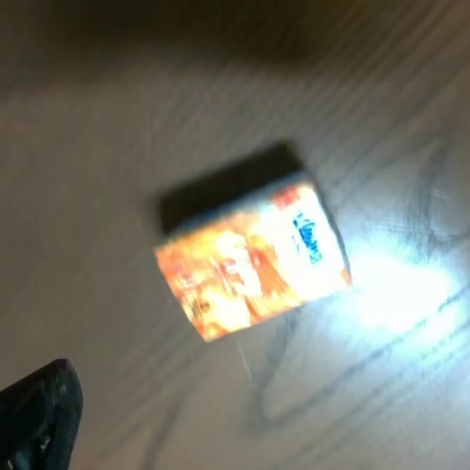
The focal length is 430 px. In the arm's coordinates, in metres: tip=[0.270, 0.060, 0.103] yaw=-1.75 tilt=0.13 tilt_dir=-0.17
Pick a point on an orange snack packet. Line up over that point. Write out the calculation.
Orange snack packet: pixel (255, 263)
Where the gripper would land: (283, 255)
Offset right in the picture ~ -0.011 m
Offset up in the picture ~ -0.004 m
Picture right, in the arm's axes = (cos(yaw), sin(yaw)) = (cos(-1.75), sin(-1.75)) = (-0.178, -0.984)
Picture up, in the arm's axes = (-sin(yaw), cos(yaw)) = (0.984, -0.178)
Move = offset right * picture right + offset up * picture up = -0.011 * (-0.178, -0.984) + (-0.004) * (0.984, -0.178) = (-0.002, 0.012) m
New position = tip + move = (0.270, 0.060) + (-0.002, 0.012) = (0.268, 0.072) m
Length of the move = sqrt((-0.002)**2 + 0.012**2) = 0.012 m
Lined up to begin with (within 0.02 m)? 0.012 < 0.02, so yes
